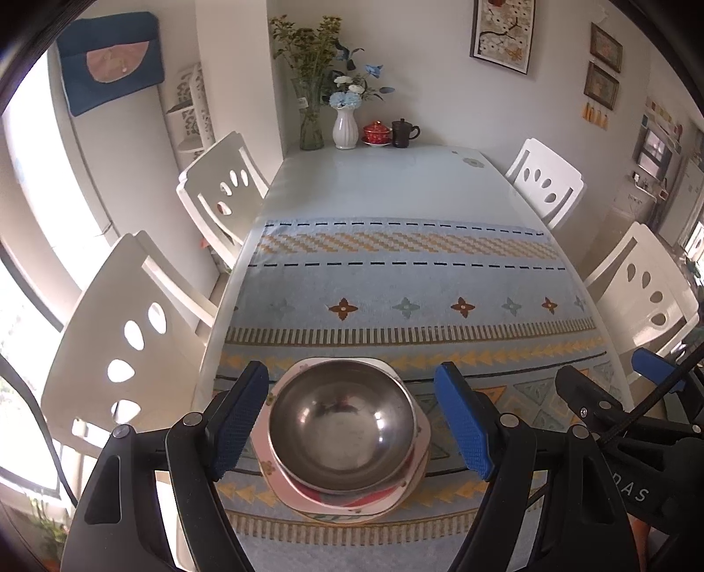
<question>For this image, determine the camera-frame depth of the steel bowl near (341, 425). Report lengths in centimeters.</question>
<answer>22.5</answer>
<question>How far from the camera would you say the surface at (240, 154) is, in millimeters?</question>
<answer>696</answer>
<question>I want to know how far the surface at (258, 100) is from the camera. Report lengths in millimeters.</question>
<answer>672</answer>
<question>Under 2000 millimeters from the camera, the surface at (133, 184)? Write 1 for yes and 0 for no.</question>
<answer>1</answer>
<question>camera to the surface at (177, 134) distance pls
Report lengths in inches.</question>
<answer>33.4</answer>
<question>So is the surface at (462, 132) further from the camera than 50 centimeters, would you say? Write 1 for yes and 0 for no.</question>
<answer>1</answer>
